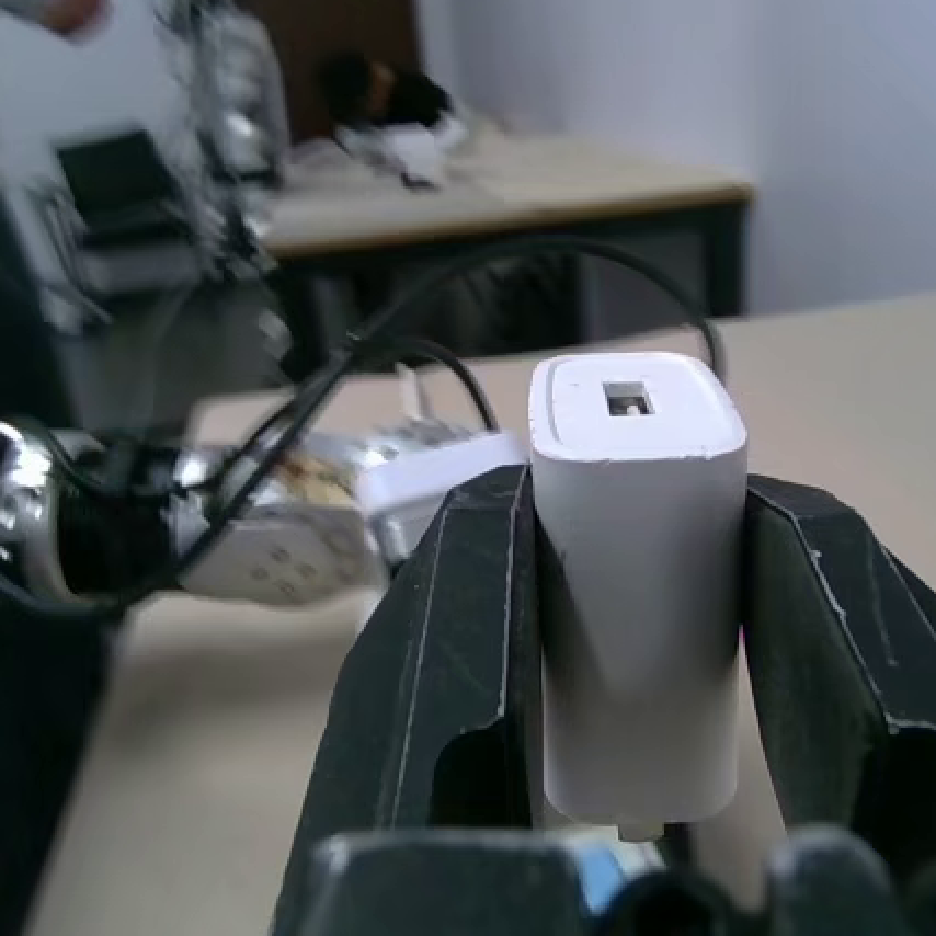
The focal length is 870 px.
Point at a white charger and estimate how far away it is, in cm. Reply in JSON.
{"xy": [641, 448], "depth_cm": 8.3}
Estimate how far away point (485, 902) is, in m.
0.05
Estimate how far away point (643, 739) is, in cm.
9.4
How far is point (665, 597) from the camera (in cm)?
8.7
